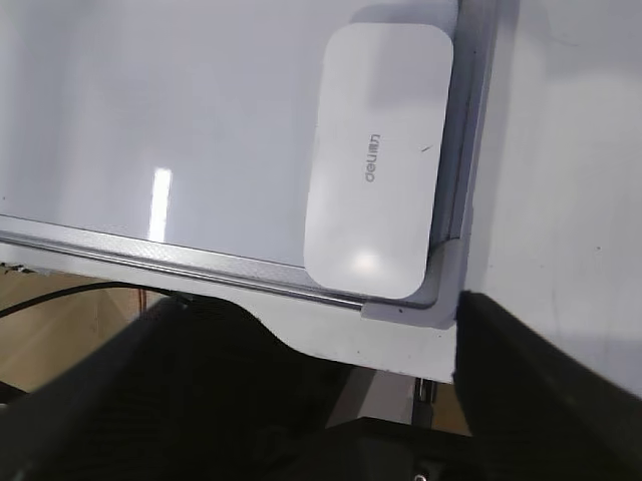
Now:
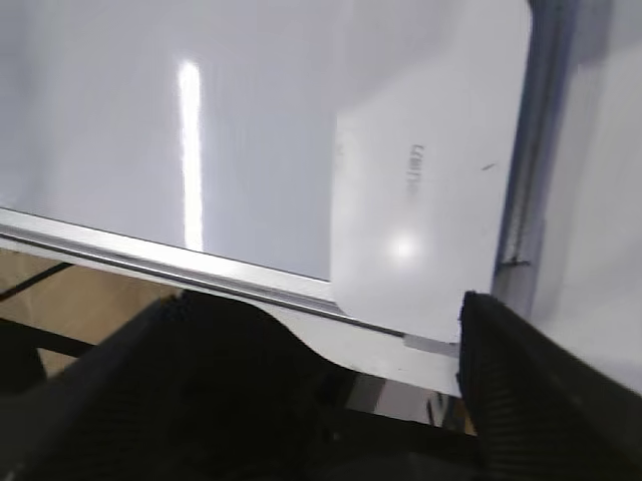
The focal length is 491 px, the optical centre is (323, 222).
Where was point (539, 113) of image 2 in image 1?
[461, 124]
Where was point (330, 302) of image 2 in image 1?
[302, 285]
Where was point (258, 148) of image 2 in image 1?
[246, 155]
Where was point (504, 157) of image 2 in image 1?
[436, 142]
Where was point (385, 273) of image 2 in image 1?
[348, 239]
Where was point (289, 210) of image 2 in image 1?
[268, 207]
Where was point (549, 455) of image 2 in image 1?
on the gripper
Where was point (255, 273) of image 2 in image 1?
[235, 262]
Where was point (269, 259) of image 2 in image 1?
[248, 250]
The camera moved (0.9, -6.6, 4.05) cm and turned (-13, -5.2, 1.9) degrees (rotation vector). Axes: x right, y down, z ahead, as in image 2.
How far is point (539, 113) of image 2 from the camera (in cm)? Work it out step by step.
Same point in image 1: (461, 124)
Lens distortion: small
With the camera's turn undone = (461, 124) rotated by (13, 5.2, -1.9) degrees = (518, -11)
Shift in y = -11 − 113 = -124 px
Pixels from centre = -11 − 222 = -233 px
Depth = (focal length × move down − pixels from centre × move ahead) / shift = (491 × (-6.6) − (-233) × 4.05) / (-124) = (-3240.6 − (-943.65)) / (-124) = -2296.95 / (-124) = 18.5 cm
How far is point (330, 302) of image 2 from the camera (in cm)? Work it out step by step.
Same point in image 1: (302, 285)
Lens distortion: small
With the camera's turn undone = (302, 285) rotated by (13, 5.2, -1.9) degrees = (347, 173)
Shift in y = 173 − 302 = -129 px
Pixels from centre = 173 − 222 = -49 px
Depth = (focal length × move down − pixels from centre × move ahead) / shift = (491 × (-6.6) − (-49) × 4.05) / (-129) = (-3240.6 − (-198.45)) / (-129) = -3042.15 / (-129) = 23.6 cm
